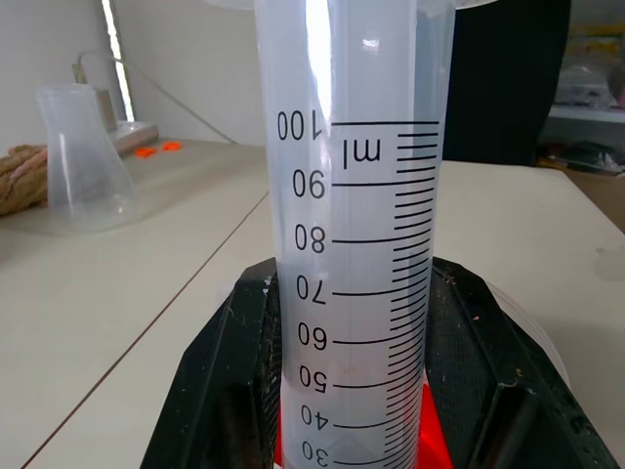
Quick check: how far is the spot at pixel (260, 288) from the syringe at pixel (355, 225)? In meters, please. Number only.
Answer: 0.023
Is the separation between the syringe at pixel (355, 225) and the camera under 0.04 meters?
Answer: No
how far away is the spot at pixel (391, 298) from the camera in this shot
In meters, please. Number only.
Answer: 0.074
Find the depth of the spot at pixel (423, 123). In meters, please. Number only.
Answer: 0.067
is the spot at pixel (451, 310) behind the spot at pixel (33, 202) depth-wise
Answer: No
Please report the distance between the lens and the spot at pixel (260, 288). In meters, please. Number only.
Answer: 0.077
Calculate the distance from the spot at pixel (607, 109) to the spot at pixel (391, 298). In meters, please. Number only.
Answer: 1.422
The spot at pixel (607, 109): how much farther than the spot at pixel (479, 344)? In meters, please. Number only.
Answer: 1.071
